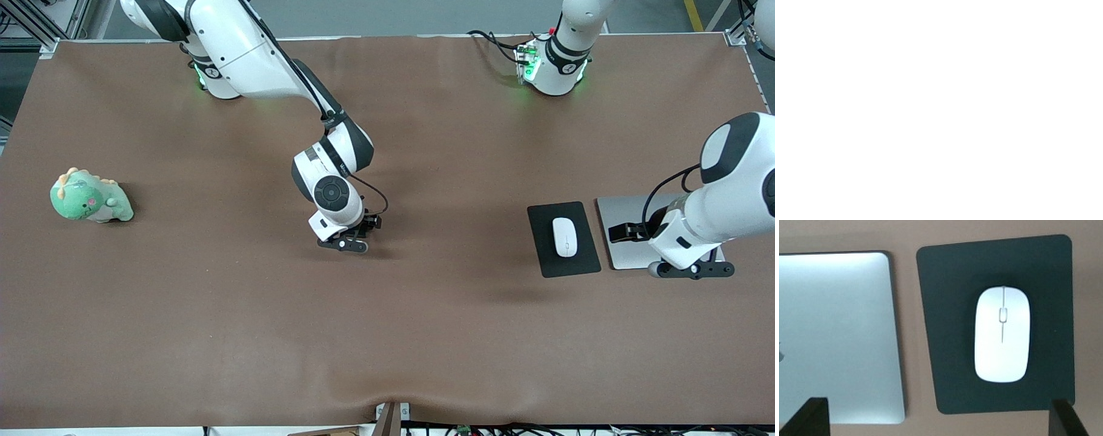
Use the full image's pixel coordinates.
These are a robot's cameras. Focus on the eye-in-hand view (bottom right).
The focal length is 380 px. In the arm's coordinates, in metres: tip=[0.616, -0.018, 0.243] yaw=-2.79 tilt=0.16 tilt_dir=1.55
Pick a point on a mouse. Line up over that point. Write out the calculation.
Mouse: at (1002, 334)
Spot straight below the gripper: (966, 280)
Error right in the image: about 0.038 m
Error up in the image: about -0.052 m
Image right, in the arm's axes = (cos(yaw), sin(yaw)) = (cos(-2.79), sin(-2.79)) = (-0.939, -0.344)
Image up, in the arm's axes = (-sin(yaw), cos(yaw)) = (0.344, -0.939)
Move = error right * image right + error up * image up = 0.038 * (-0.939, -0.344) + (-0.052) * (0.344, -0.939) = (-0.054, 0.036) m
Target = tip + move = (0.616, -0.018) + (-0.054, 0.036) = (0.562, 0.018) m
Length of the move = sqrt((-0.054)^2 + 0.036^2) = 0.065 m
Already lined up (within 0.02 m)? 0.065 >= 0.02, so no
